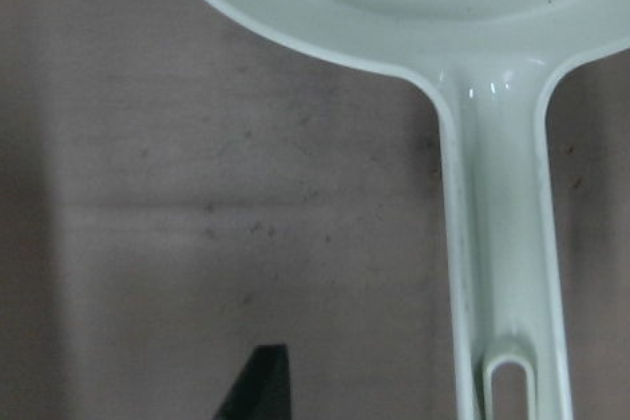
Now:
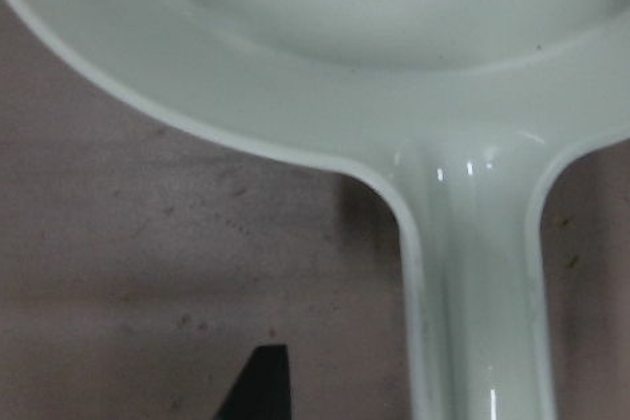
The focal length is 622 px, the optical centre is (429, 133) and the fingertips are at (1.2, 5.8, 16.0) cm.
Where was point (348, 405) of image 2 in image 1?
[388, 303]
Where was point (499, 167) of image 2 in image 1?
[514, 81]
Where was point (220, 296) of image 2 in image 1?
[285, 206]
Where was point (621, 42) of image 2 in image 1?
out of view
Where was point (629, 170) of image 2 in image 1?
[625, 106]
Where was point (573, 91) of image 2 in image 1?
[574, 30]
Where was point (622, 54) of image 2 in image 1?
[616, 3]
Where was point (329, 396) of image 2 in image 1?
[373, 294]
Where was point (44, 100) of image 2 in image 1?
[152, 43]
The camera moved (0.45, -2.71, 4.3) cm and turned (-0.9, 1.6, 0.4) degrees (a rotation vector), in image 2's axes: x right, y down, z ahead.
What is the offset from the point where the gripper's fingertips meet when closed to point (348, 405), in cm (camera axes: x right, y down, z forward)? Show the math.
Same point in image 1: (388, 303)
Lens distortion: small
Corrected for the turn = (388, 303) rotated by (0.9, -1.6, -0.4) degrees = (372, 293)
Disparity in y = 293 - 405 = -112 px
Pixels from centre = 293 - 133 = 160 px
Depth = (focal length * move down - pixels from centre * move ahead) / disparity = (622 * (-2.71) - 160 * 4.3) / (-112) = (-1685.62 - 688) / (-112) = -2373.62 / (-112) = 21.2 cm
Right of the camera = (x - centre x) * depth / focal length = (348 - 429) * 21.2 / 622 = -2.8 cm
Down from the camera = (y - centre y) * depth / focal length = (405 - 133) * 21.2 / 622 = 9.3 cm
From the fingertips = (right, down, depth) - fingertips = (-2.8, 9.3, 21.2) - (1.2, 5.8, 16.0) = (-4.0, 3.5, 5.2) cm
Between the fingers? no
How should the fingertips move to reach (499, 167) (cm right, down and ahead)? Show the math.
Same point in image 1: (514, 81)
Lens distortion: small
Corrected for the turn = (514, 81) rotated by (0.9, -1.6, -0.4) degrees = (496, 71)
Disparity in y = 71 - 167 = -96 px
Pixels from centre = 71 - 133 = -62 px
Depth = (focal length * move down - pixels from centre * move ahead) / disparity = (622 * (-2.71) - (-62) * 4.3) / (-96) = (-1685.62 - (-266.6)) / (-96) = -1419.02 / (-96) = 14.8 cm
Right of the camera = (x - centre x) * depth / focal length = (499 - 429) * 14.8 / 622 = 1.7 cm
Down from the camera = (y - centre y) * depth / focal length = (167 - 133) * 14.8 / 622 = 0.8 cm
From the fingertips = (right, down, depth) - fingertips = (1.7, 0.8, 14.8) - (1.2, 5.8, 16.0) = (0.5, -5.0, -1.2) cm
Between the fingers? no
